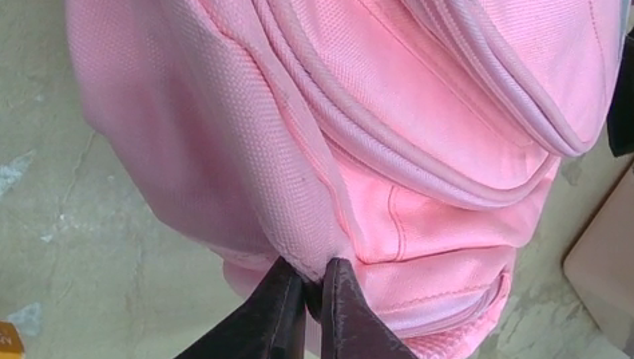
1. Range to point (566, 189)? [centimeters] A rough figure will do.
around 49 cm
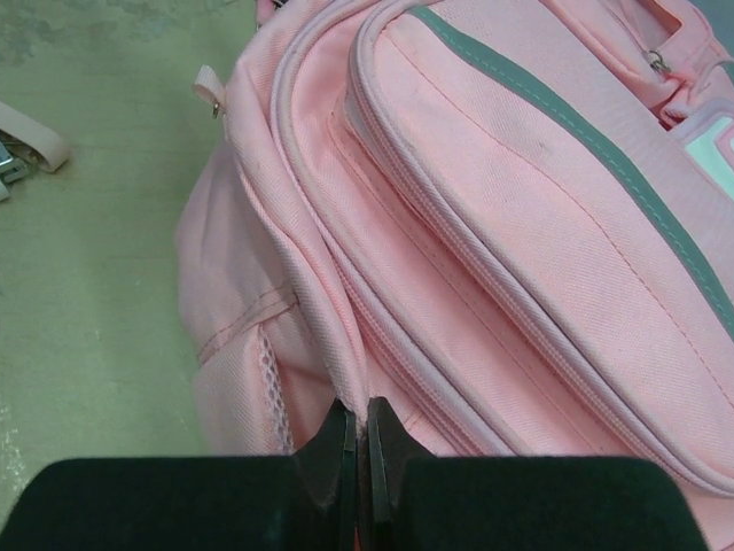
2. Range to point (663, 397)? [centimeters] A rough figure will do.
around 16 cm
